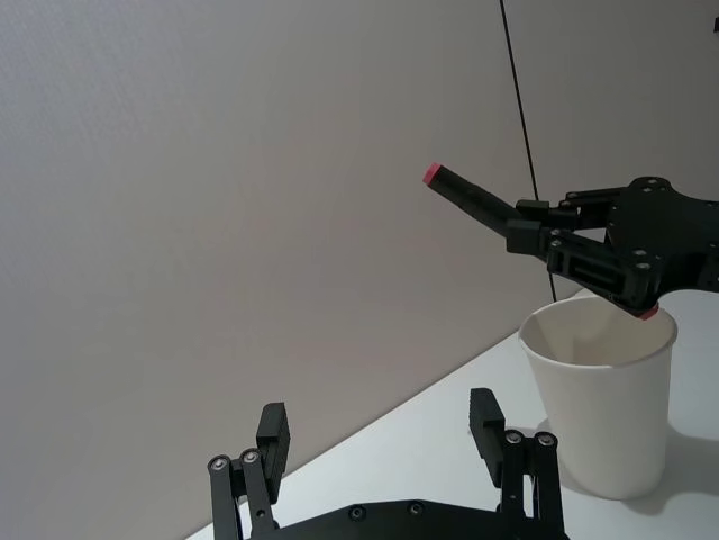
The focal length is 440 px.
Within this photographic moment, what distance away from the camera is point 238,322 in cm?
35.0

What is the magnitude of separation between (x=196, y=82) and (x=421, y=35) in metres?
0.207

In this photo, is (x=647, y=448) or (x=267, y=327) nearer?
(x=647, y=448)

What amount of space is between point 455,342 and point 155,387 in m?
0.284

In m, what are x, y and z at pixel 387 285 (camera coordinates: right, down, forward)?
(0.023, 0.020, 0.412)

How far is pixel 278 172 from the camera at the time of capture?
1.152 feet

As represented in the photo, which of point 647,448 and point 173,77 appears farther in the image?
point 173,77

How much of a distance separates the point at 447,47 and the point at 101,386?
40.4 cm

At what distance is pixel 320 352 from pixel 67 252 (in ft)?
0.672

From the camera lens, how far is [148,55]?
29.8 centimetres

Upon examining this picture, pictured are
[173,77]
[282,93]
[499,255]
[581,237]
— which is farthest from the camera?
[499,255]

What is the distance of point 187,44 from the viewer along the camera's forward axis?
12.17 inches

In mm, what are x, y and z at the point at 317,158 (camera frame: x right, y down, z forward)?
(-37, -87, 365)

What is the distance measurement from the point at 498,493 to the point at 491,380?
0.422 feet

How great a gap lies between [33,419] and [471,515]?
0.306 m

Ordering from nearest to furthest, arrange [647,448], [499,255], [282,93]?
[647,448] → [282,93] → [499,255]

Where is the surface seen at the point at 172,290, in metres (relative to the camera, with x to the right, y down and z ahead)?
(-0.139, 0.020, 0.324)

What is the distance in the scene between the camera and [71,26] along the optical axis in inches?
10.87

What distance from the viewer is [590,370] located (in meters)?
0.243

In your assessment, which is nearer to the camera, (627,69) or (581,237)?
(581,237)

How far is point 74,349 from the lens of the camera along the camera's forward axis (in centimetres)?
29.8

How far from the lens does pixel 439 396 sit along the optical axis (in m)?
0.429

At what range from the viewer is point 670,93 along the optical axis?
0.579m
